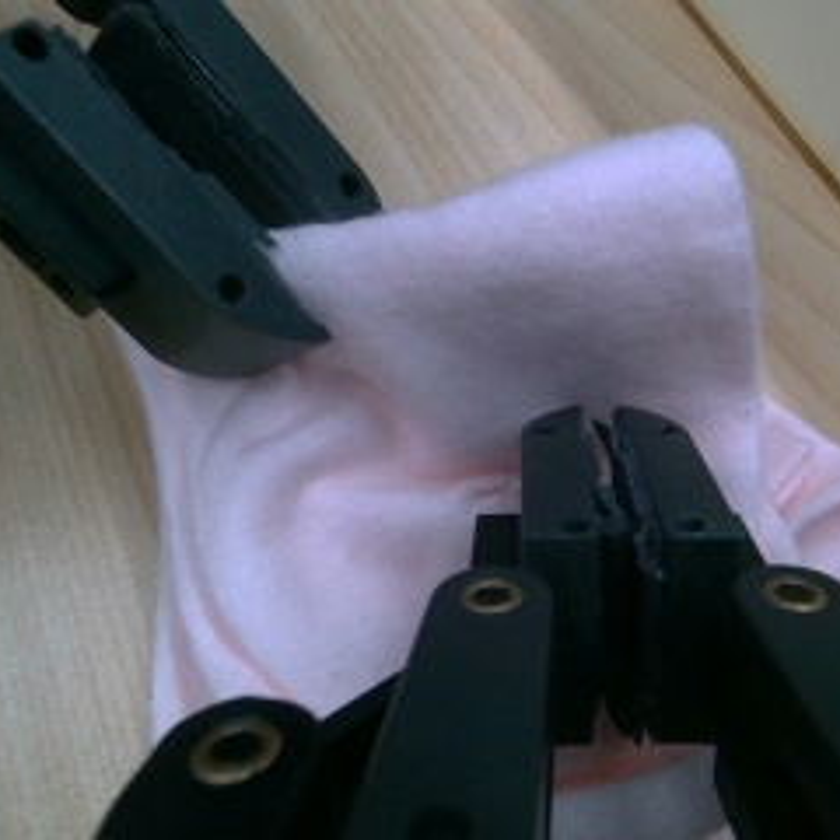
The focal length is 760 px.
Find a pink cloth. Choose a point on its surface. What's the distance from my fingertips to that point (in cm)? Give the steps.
Where the fingertips would meet: at (594, 464), depth ≈ 11.2 cm
Pink cloth: at (537, 295), depth ≈ 8.2 cm
Forward = object depth - fingertip depth = 8.2 - 11.2 = -3.0 cm
Right of the fingertips ≈ -0.9 cm
Down from the fingertips ≈ -2.0 cm
Distance = √(forward² + right² + down²) = √((-3.0)² + (-0.9)² + (-2.0)²) = 3.7 cm
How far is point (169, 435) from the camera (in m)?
0.116
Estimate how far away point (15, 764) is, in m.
0.096
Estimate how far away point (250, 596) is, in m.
0.093
